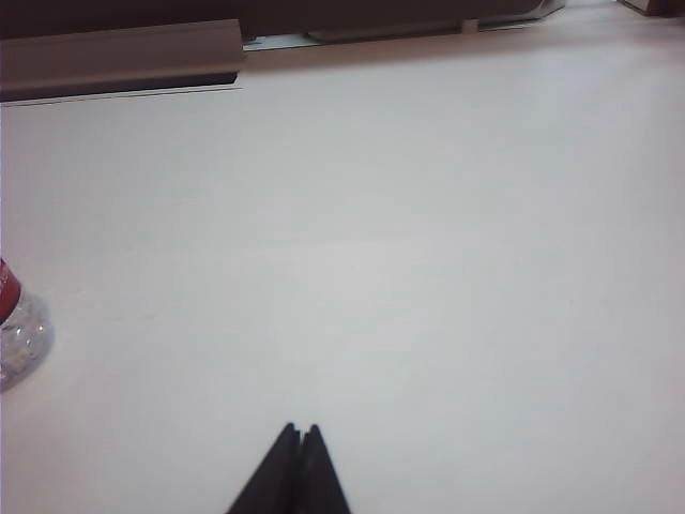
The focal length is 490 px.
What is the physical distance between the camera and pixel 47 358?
27.6cm

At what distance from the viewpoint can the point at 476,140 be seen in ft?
1.46

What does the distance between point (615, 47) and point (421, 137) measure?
34.8 centimetres

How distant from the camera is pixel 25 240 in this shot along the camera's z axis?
1.232 ft

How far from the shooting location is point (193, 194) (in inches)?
16.12

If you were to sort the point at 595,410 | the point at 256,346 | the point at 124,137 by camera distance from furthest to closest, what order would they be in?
1. the point at 124,137
2. the point at 256,346
3. the point at 595,410

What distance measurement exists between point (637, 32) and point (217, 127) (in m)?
0.57

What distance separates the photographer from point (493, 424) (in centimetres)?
22.1

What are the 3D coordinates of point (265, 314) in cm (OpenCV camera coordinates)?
(-4.9, 3.5, 28.8)

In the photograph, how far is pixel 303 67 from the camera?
0.65m

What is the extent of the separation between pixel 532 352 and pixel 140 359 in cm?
21.0

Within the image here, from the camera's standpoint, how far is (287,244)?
13.43 inches

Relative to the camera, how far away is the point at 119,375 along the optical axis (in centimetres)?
26.1

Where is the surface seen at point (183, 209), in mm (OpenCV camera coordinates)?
(-133, -37, 392)

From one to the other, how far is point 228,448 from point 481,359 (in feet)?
0.43

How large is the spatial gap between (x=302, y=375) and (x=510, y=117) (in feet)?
1.15

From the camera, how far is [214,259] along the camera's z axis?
13.18 inches

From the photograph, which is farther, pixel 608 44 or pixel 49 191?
pixel 608 44

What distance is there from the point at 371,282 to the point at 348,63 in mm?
445

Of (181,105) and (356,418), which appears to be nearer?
(356,418)

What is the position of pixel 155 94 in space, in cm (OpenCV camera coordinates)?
(-24.2, -20.2, 61.5)

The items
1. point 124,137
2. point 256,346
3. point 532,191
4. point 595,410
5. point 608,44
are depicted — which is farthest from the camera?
point 608,44

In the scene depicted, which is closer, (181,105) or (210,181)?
(210,181)
